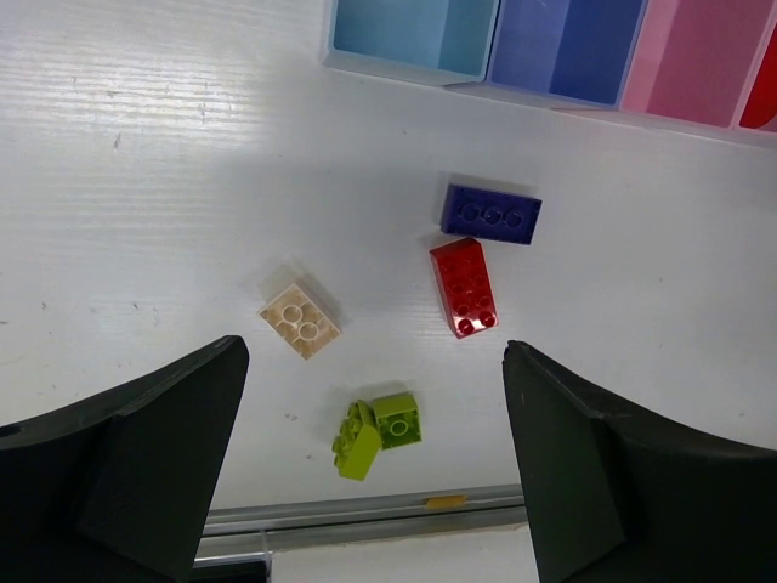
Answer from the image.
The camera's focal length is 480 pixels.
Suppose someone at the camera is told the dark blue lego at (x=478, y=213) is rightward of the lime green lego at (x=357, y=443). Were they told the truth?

Yes.

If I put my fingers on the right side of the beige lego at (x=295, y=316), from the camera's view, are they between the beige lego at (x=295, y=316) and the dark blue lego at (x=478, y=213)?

Yes.

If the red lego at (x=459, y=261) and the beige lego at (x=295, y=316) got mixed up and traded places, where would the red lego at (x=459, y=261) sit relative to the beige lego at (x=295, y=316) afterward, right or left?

Left.

